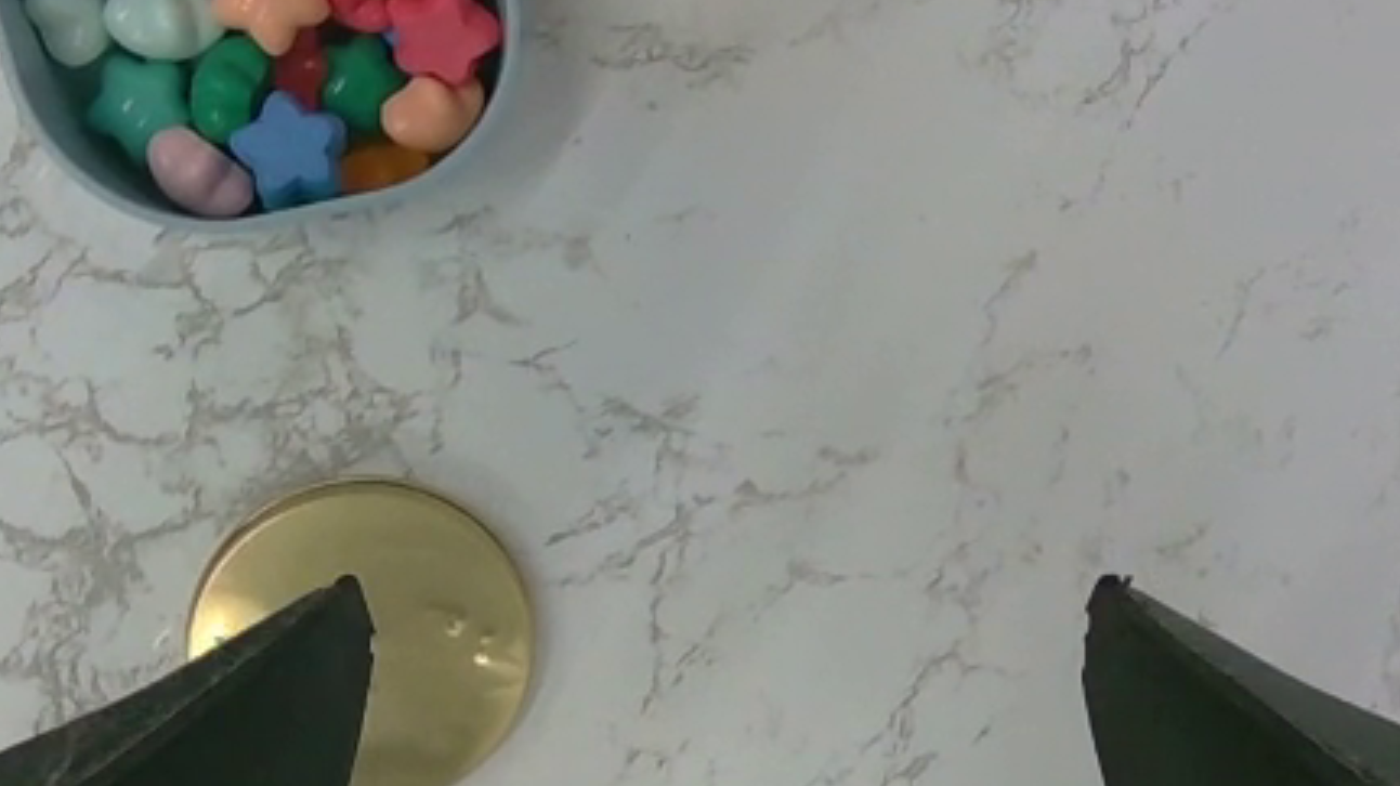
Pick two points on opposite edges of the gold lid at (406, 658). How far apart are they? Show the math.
Actual size ~ 8.2 cm
Endpoints: (260, 515), (496, 746)
Size in the image = sqrt((496 - 260)**2 + (746 - 515)**2) = 330 px
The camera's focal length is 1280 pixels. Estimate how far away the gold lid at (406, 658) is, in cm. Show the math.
Depth = focal length * actual size / size in the image = 1280 * 8.2 / 330 = 31.8 cm
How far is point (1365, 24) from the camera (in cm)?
37.0
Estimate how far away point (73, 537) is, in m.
0.302
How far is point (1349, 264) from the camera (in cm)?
38.0
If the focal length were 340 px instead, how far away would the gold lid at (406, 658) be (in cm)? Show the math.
Depth = focal length * actual size / size in the image = 340 * 8.2 / 330 = 8.4 cm
